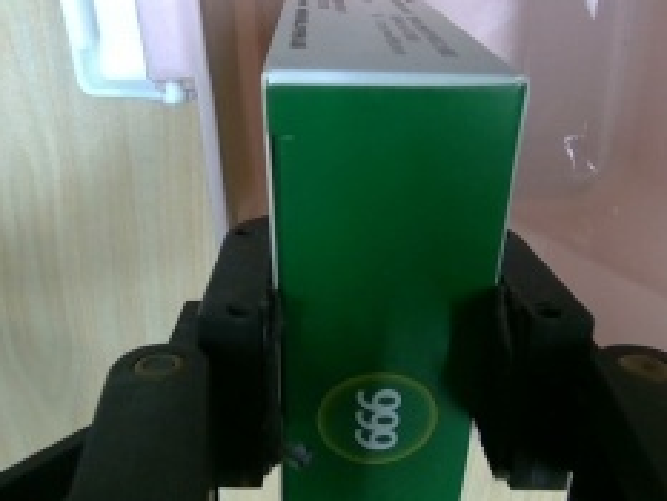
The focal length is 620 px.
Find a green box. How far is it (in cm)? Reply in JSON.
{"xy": [393, 95], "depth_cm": 7.1}
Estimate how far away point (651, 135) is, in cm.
23.9
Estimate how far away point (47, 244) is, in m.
0.263
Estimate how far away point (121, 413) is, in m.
0.066
